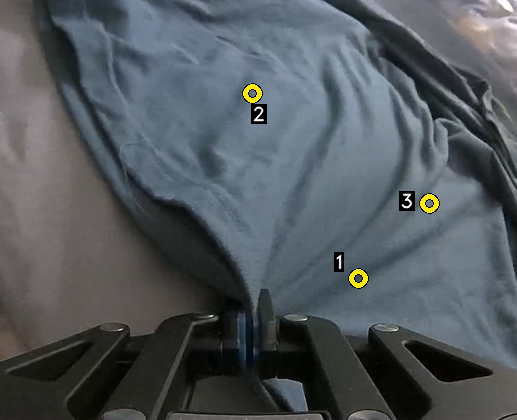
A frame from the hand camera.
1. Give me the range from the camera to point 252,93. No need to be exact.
24 centimetres
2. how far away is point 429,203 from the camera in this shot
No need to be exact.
27 centimetres
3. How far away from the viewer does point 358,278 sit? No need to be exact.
20 centimetres
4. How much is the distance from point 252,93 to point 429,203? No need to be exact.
14 centimetres
